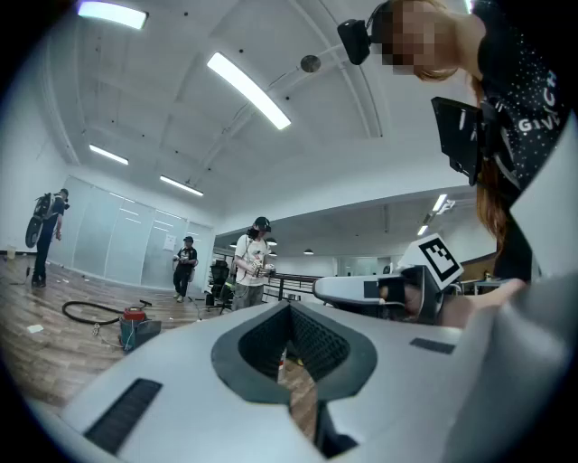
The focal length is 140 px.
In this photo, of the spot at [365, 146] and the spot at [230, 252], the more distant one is the spot at [230, 252].
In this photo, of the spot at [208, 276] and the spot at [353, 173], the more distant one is the spot at [208, 276].
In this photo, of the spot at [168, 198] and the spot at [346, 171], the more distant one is the spot at [168, 198].
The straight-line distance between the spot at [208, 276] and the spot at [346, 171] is 531 centimeters.
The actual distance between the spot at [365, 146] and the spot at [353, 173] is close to 65 centimeters.
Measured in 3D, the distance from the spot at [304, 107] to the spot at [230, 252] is 744 centimeters.
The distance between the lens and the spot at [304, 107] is 201 centimeters.
